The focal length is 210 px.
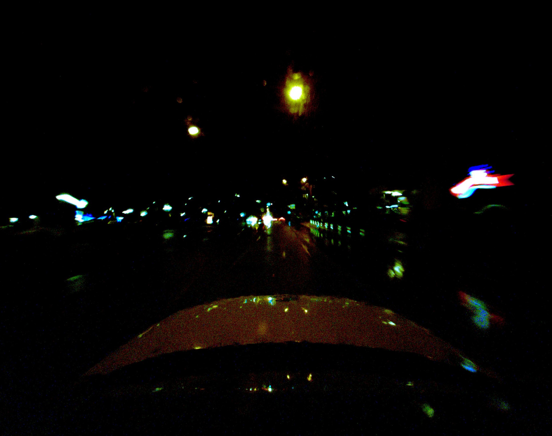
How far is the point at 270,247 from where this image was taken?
29.7 feet

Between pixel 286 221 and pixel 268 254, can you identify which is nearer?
pixel 268 254

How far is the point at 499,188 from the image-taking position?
8220 millimetres

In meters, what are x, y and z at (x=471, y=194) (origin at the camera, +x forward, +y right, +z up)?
(9.59, 8.89, 1.02)

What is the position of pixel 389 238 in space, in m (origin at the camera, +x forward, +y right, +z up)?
(8.96, 4.76, -0.95)

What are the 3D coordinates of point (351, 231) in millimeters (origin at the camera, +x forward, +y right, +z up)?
(12729, 4409, -927)

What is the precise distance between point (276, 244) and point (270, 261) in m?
3.63

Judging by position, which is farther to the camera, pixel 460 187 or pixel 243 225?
pixel 243 225

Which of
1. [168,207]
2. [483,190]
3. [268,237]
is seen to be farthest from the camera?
[168,207]

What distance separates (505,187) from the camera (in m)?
7.96

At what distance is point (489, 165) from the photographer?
853cm

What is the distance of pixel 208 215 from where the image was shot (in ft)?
154

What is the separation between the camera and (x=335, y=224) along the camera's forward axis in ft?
48.9

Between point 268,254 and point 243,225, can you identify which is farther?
point 243,225

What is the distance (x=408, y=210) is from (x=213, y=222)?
40.7 meters

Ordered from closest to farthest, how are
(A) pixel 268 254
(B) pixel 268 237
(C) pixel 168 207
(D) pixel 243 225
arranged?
1. (A) pixel 268 254
2. (B) pixel 268 237
3. (C) pixel 168 207
4. (D) pixel 243 225

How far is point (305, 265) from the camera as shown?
5841 mm

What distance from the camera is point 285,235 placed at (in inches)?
579

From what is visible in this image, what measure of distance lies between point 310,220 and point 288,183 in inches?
1107

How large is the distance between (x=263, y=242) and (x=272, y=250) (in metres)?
2.96

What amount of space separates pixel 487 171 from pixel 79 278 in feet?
48.2

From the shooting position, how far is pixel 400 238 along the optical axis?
8.89 meters

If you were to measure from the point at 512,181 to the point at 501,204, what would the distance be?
155 centimetres
